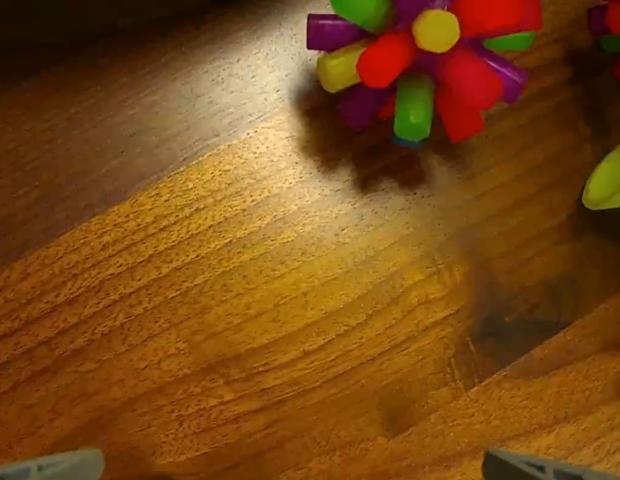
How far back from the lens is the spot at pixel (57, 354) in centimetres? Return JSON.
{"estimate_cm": 20.1}
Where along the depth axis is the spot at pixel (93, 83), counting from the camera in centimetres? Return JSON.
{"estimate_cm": 21.7}
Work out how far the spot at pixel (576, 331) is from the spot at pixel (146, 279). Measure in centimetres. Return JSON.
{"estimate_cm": 16.6}
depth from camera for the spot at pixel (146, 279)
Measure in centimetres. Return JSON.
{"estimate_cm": 20.9}
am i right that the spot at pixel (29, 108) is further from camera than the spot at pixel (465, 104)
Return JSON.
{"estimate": true}
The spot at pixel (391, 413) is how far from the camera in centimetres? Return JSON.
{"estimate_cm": 21.2}
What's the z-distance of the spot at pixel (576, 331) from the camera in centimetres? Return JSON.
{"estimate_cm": 22.6}
